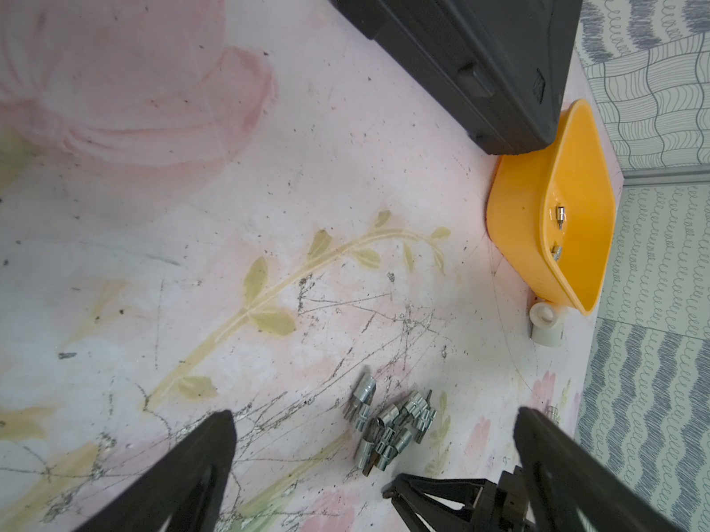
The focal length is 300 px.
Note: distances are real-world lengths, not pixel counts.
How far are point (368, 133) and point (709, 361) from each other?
32.94 inches

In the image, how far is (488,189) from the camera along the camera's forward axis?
0.311 m

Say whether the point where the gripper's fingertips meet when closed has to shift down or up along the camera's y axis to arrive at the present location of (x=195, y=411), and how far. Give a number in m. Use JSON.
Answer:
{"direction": "down", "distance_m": 0.023}

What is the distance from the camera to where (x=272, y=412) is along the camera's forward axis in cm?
19.1

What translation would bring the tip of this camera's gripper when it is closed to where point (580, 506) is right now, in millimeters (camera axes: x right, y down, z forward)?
(44, 2, -31)

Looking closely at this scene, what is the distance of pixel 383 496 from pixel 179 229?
10.16 inches

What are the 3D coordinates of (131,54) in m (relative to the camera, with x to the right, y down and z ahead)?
(-0.094, -0.084, 0.131)

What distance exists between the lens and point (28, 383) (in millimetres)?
126

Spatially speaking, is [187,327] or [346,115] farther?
[346,115]

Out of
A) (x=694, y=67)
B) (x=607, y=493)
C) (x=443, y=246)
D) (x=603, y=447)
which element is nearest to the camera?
(x=607, y=493)

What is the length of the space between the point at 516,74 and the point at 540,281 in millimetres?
228

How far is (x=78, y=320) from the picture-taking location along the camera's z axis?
0.133m

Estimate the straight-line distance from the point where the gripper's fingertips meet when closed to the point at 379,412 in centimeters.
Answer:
16.6

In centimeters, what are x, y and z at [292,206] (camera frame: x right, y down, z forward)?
(-3.7, -3.4, 18.2)

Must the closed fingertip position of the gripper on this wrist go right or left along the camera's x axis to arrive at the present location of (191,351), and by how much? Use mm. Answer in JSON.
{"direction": "left", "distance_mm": 89}

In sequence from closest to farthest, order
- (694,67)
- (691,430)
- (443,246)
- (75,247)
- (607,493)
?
(607,493) → (75,247) → (443,246) → (694,67) → (691,430)

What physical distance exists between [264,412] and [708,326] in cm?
87.1

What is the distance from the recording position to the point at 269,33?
0.161m

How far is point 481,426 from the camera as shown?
362mm

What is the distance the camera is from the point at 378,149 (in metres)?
0.215

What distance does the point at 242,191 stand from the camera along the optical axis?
164mm

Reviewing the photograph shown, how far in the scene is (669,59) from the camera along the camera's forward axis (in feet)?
1.360

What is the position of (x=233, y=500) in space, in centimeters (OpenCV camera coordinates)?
(-7.0, 12.9, 18.3)

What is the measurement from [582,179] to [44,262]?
0.499 m

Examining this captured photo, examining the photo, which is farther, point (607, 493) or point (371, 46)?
point (371, 46)

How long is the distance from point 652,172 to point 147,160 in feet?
3.198
